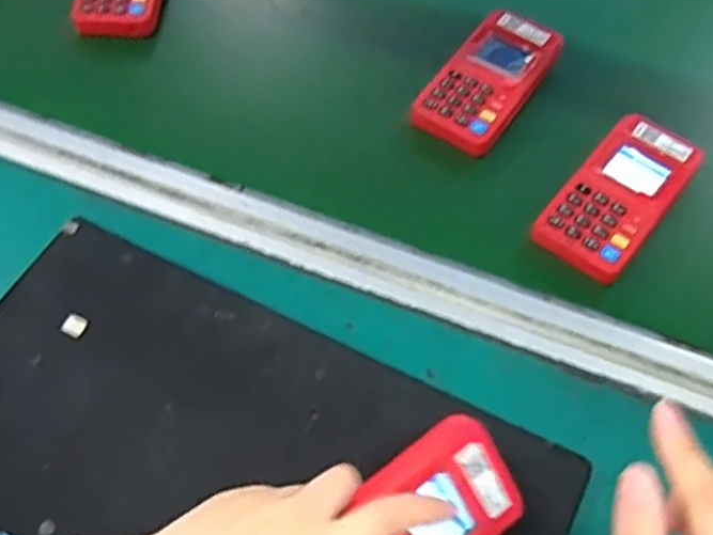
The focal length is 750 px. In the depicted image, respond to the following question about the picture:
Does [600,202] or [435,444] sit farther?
[600,202]

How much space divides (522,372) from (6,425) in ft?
0.976

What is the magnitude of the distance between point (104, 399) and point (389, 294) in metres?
0.180

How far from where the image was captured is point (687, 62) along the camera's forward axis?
177.8 centimetres

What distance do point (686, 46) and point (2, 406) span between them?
5.695 feet

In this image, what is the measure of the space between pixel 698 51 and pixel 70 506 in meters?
1.760

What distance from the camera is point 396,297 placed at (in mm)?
469

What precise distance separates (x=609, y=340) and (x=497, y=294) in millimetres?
73

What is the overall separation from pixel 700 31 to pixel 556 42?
137.2 cm

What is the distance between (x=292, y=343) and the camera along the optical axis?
1.444ft

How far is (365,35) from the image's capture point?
1.537 m

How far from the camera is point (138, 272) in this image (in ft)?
1.525

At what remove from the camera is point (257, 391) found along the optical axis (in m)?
0.425

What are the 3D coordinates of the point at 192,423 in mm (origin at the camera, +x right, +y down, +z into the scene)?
(-92, 88, 419)

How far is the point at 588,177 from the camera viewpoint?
502mm

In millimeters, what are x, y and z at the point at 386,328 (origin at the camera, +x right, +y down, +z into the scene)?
(18, 37, 460)

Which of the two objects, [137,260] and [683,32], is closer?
[137,260]

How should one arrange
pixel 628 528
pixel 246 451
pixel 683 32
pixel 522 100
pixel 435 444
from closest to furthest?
pixel 628 528
pixel 435 444
pixel 246 451
pixel 522 100
pixel 683 32

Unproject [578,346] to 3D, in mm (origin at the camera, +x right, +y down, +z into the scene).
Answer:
(134, 48, 454)

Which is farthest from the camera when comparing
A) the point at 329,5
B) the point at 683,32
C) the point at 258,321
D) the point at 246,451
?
the point at 683,32

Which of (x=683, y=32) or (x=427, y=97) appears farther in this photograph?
(x=683, y=32)

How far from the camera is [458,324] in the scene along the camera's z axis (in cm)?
46.1

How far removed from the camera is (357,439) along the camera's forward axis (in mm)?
412
